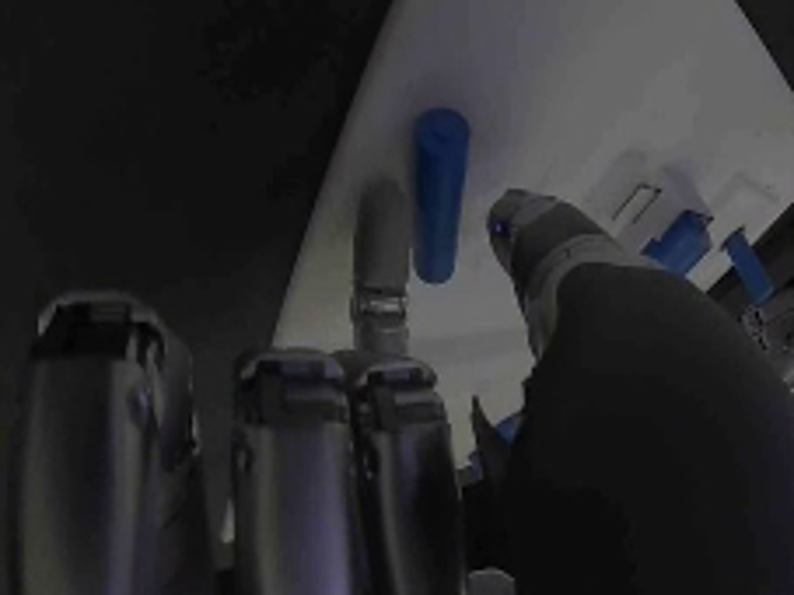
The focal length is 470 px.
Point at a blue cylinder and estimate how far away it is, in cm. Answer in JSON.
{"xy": [445, 138], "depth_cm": 11.8}
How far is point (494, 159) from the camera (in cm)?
14.8
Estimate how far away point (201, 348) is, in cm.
15.4
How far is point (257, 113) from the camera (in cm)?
10.4
